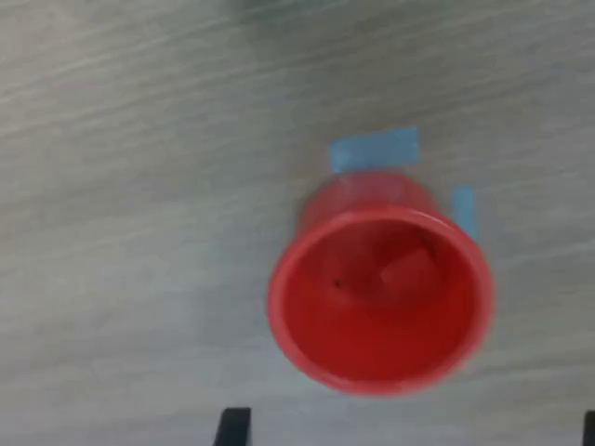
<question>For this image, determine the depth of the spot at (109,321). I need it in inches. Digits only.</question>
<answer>13.2</answer>
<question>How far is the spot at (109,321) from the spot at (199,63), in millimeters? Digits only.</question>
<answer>162</answer>
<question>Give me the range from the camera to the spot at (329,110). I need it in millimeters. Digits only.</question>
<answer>278</answer>
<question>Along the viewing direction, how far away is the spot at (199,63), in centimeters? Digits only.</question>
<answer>27.1</answer>
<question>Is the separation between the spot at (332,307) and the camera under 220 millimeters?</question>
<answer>no</answer>
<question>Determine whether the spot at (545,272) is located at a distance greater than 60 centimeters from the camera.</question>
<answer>no</answer>
